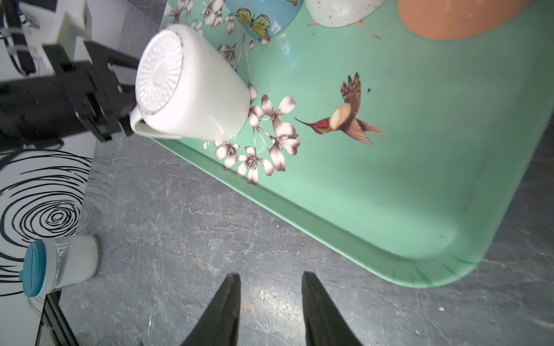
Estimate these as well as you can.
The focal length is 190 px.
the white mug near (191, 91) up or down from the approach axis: up
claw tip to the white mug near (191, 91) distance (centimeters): 14.8
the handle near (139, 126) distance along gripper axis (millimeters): 168
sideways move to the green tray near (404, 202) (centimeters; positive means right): 10.3
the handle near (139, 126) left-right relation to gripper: left
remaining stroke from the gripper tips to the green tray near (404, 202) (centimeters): 6.3
